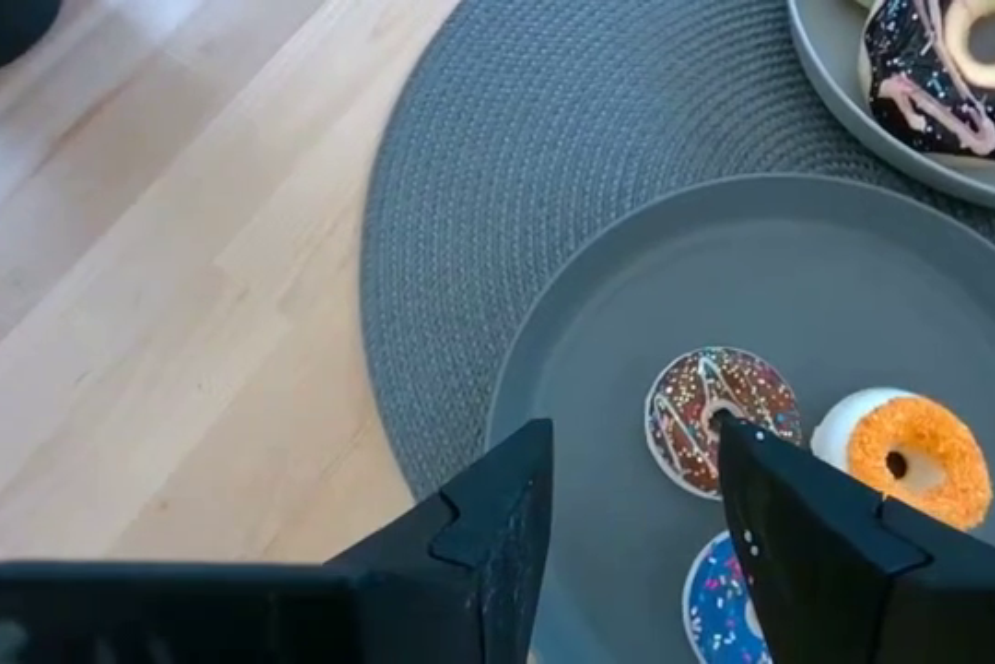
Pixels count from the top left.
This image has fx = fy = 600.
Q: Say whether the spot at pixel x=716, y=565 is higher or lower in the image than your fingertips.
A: lower
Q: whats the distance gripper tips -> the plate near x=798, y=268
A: 0.135 m
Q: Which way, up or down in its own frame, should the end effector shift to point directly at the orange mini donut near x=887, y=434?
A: down
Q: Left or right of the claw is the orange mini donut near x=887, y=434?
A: right
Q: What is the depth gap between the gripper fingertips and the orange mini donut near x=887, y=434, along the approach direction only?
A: 0.061 m
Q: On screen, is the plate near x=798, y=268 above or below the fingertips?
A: above
